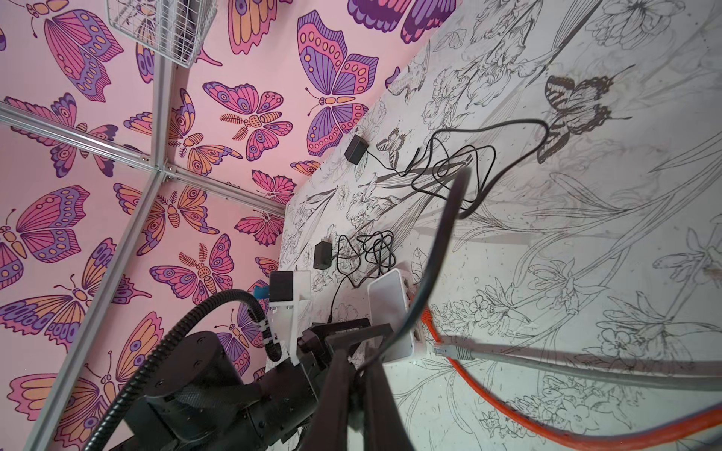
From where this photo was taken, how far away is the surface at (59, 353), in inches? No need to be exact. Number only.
21
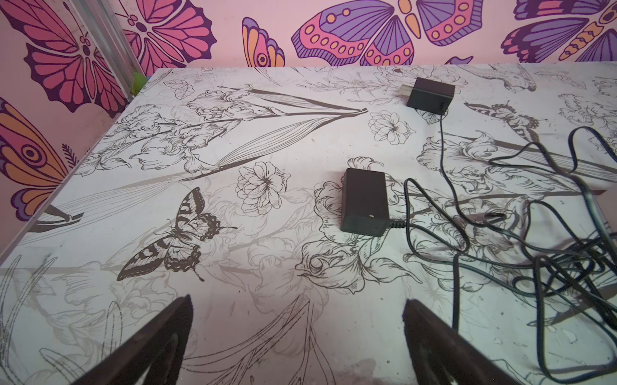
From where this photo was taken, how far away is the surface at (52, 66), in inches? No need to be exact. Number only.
11
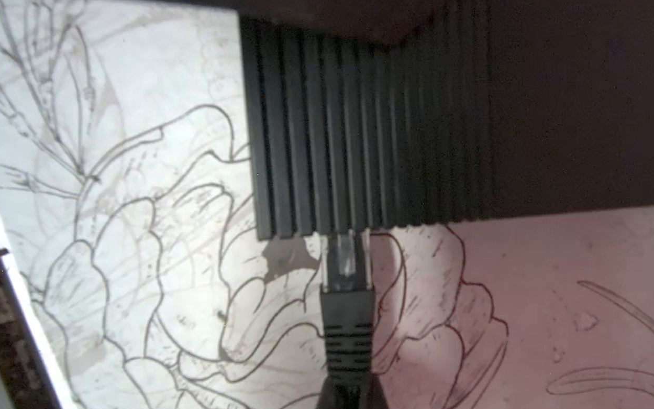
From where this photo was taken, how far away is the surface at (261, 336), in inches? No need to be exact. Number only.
4
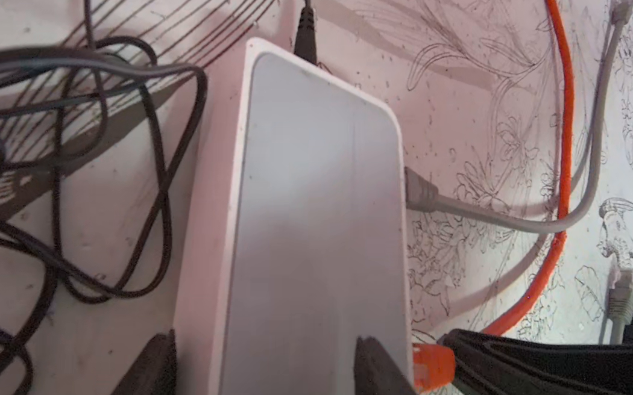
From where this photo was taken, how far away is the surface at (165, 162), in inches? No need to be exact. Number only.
5
